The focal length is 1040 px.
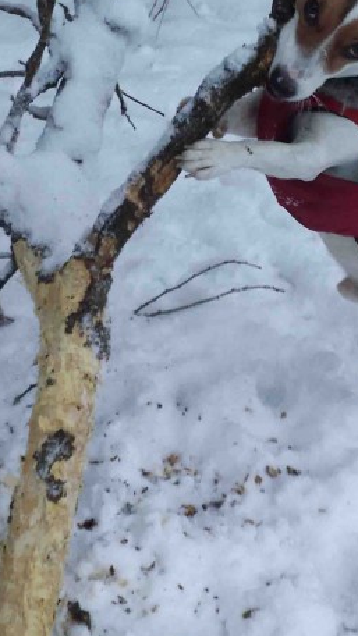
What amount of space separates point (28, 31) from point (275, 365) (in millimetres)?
1723

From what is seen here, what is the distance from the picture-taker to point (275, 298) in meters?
2.83

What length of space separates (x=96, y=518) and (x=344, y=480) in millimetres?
556

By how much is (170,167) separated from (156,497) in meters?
0.76

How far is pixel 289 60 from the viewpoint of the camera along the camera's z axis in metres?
1.91

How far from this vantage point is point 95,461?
2.43m

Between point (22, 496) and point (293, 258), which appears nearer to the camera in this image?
point (22, 496)

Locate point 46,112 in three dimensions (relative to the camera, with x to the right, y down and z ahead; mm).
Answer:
(-291, -451, 2254)

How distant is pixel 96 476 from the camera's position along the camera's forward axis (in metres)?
2.40

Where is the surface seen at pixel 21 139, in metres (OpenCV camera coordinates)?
(-0.49, -0.55, 3.18)

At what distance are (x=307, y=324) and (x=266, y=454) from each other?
452mm

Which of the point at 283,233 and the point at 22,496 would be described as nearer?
the point at 22,496

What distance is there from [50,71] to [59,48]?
0.06m

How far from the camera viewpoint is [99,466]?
2.42 m

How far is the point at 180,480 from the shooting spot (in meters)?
2.40

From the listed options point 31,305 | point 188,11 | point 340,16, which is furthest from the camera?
point 188,11

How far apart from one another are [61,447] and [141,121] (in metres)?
1.64

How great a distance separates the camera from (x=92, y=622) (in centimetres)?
217

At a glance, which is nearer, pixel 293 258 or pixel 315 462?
pixel 315 462

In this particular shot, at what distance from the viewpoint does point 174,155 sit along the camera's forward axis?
1999mm

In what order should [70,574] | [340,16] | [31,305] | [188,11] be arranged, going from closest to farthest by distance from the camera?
1. [340,16]
2. [70,574]
3. [31,305]
4. [188,11]

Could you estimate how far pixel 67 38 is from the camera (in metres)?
2.12

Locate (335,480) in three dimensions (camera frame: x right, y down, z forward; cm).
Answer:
(35, 36, 240)
